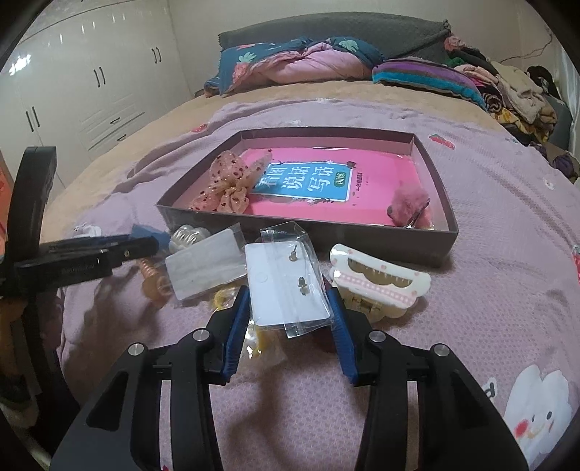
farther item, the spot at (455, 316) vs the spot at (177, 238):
the spot at (177, 238)
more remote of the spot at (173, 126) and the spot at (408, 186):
the spot at (173, 126)
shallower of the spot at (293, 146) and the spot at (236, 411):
the spot at (236, 411)
